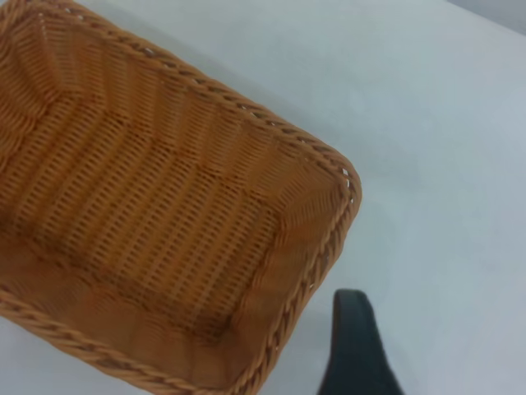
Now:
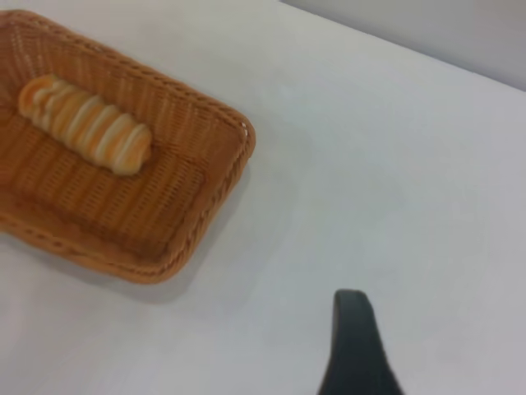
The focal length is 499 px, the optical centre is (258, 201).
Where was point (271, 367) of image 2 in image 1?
out of view
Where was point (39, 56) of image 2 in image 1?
[70, 53]
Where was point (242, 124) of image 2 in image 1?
[344, 171]
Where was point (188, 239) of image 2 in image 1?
[268, 346]
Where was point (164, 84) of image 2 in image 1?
[238, 107]
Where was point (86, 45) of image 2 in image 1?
[134, 45]
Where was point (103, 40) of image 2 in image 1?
[151, 24]
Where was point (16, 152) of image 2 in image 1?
[38, 181]
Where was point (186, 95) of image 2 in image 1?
[268, 124]
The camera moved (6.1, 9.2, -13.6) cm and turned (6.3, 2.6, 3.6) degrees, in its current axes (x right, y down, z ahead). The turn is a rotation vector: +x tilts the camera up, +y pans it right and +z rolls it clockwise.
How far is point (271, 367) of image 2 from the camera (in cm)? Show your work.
Same point in image 1: out of view, so can't triangulate
Depth by eye ≈ 49.6 cm
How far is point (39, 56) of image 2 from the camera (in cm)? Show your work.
Same point in image 1: (70, 53)
Lens distortion: small
With the camera's turn undone = (70, 53) rotated by (-6.3, -2.6, -3.6) degrees = (42, 121)
Disparity in y = 121 - 56 = 65 px
Pixels from centre = 121 - 201 = -80 px
Depth = (focal length × move down - pixels from centre × move ahead) / disparity = (499 × 9.2 - (-80) × (-13.6)) / 65 = (4590.8 - 1088) / 65 = 3502.8 / 65 = 53.9 cm
